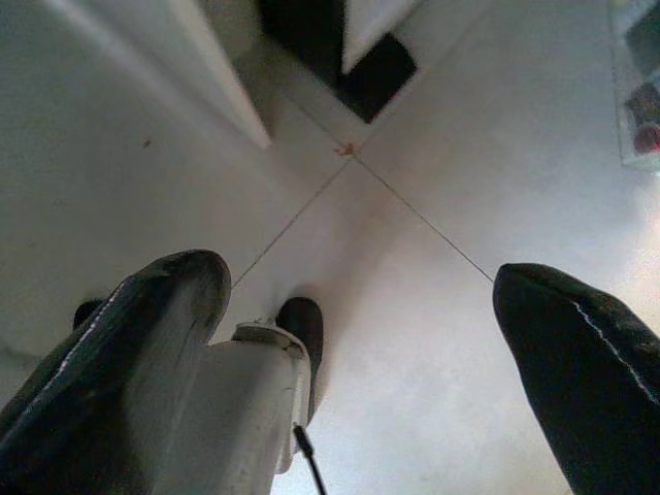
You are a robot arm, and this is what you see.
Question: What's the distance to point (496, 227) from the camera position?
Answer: Roughly 62.0 cm

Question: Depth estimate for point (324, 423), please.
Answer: Roughly 60.9 cm

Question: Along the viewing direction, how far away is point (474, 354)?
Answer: Roughly 60.9 cm

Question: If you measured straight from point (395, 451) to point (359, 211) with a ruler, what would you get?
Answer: Roughly 35.3 cm

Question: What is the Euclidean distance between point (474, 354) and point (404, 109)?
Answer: Roughly 37.6 cm

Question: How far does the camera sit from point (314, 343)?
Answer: Roughly 57.6 cm

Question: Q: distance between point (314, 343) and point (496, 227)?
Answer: Roughly 31.8 cm

